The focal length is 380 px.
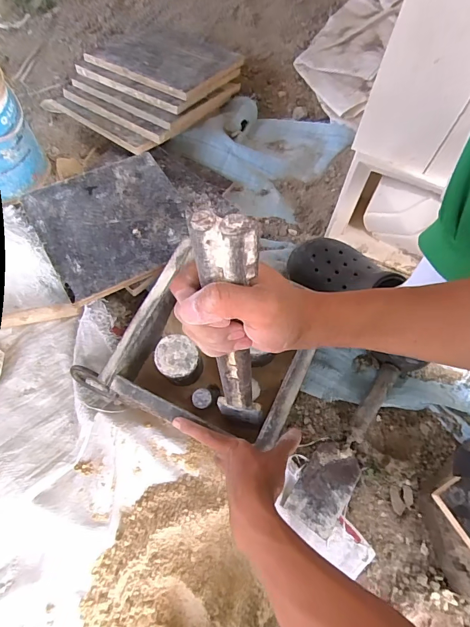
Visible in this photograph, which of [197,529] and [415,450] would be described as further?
[415,450]

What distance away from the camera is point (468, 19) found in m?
0.35

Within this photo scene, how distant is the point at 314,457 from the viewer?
562mm

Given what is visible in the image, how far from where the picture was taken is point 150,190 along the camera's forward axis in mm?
673

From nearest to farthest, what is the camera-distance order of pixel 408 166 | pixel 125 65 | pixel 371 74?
pixel 408 166, pixel 125 65, pixel 371 74

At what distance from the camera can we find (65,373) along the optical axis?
60.3 centimetres

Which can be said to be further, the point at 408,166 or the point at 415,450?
the point at 415,450

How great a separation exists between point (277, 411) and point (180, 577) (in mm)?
246

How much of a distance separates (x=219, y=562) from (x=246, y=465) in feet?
0.68

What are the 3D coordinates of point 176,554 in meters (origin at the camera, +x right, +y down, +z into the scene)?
(-0.076, 0.314, 0.498)

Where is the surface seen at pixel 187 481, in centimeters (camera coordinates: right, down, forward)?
(-6.7, 24.0, 54.6)

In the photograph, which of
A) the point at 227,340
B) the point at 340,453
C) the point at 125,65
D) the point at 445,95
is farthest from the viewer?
the point at 125,65

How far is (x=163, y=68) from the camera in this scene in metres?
0.76

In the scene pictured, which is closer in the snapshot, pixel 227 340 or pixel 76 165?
pixel 227 340

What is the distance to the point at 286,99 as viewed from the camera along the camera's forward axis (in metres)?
0.86

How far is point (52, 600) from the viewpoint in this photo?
18.72 inches

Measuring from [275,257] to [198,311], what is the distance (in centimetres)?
47.6

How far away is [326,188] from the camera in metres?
0.75

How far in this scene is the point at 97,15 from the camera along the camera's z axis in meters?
0.96

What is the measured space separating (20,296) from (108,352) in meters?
0.21

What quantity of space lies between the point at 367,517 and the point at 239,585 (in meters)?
0.20

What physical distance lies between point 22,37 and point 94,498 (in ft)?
3.53

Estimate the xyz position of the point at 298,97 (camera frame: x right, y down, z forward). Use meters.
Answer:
(0.144, -0.490, 0.865)
